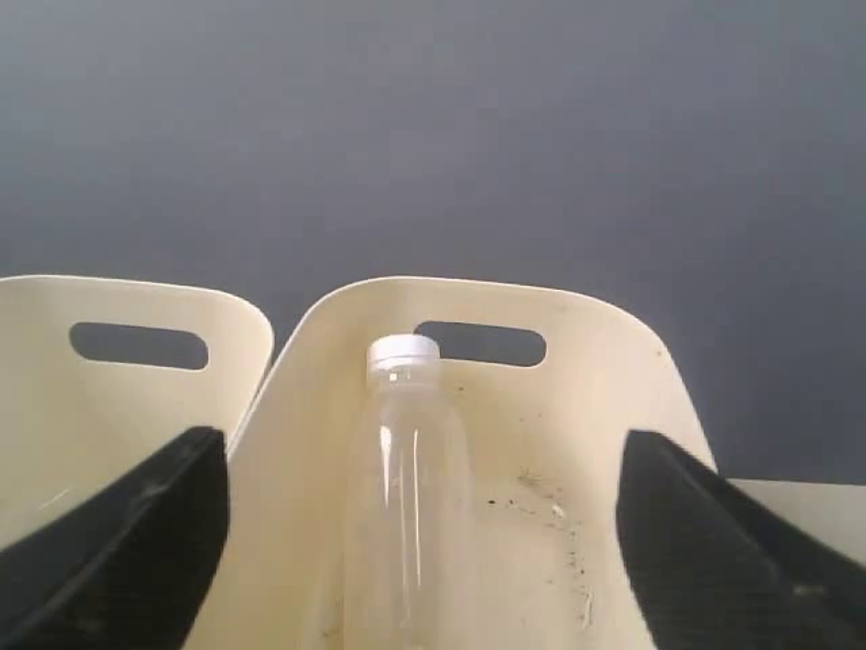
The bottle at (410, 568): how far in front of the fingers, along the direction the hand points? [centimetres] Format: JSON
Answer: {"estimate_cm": 19}
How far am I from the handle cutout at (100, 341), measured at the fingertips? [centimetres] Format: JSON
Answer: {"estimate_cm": 34}
